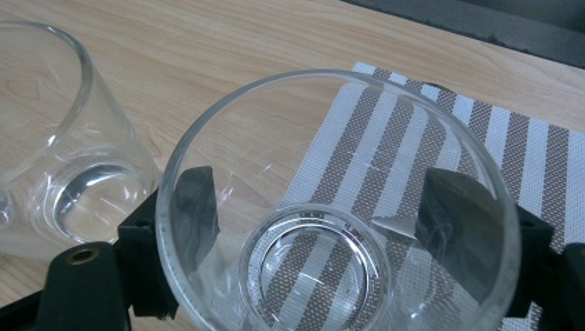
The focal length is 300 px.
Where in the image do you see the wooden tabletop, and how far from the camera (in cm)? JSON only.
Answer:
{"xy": [207, 48], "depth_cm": 21.9}

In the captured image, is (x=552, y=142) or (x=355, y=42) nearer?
(x=552, y=142)

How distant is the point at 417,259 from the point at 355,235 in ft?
0.094

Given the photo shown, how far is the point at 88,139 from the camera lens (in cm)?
15.9

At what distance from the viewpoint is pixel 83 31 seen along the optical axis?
9.05 inches

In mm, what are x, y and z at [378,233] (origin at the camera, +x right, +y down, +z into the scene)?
(42, 32, 142)

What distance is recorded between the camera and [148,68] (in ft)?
0.688

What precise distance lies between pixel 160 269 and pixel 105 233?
10.1 cm

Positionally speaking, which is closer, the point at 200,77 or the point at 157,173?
the point at 157,173

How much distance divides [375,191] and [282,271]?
6.4cm

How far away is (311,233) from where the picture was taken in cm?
14.4

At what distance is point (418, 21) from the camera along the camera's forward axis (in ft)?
3.811

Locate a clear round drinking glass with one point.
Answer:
(338,207)

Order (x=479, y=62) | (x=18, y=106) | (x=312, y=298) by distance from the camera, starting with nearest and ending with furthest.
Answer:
(x=312, y=298) → (x=18, y=106) → (x=479, y=62)

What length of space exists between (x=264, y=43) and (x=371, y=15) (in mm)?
91

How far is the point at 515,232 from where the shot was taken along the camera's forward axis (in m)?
0.067

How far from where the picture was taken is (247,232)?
0.461ft

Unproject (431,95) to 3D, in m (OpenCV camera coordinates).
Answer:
(0.093, -0.046, 0.197)

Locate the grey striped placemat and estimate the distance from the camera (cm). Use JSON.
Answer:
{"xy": [533, 168], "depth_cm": 16.9}

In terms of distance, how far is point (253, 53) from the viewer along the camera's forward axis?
217 millimetres
